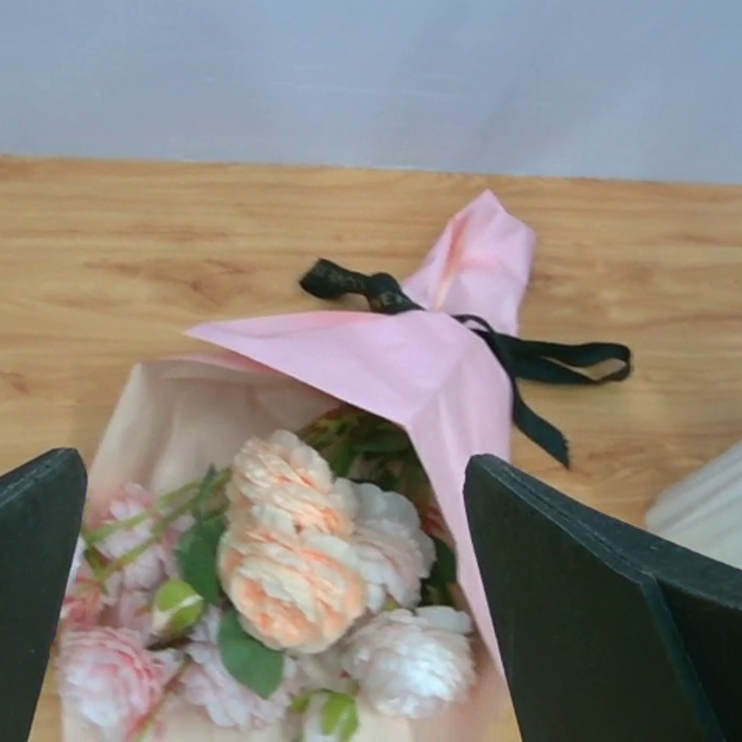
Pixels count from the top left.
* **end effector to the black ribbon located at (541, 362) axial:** 28 centimetres
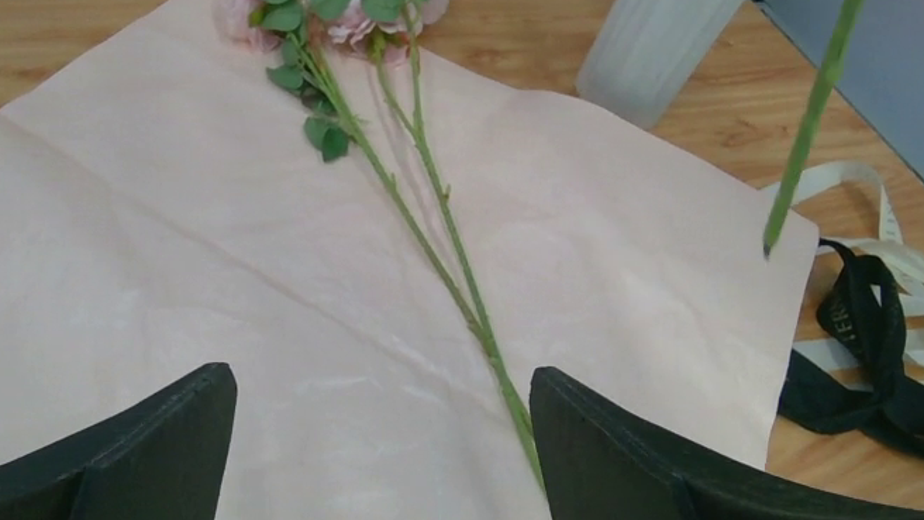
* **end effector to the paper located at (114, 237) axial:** 19 centimetres
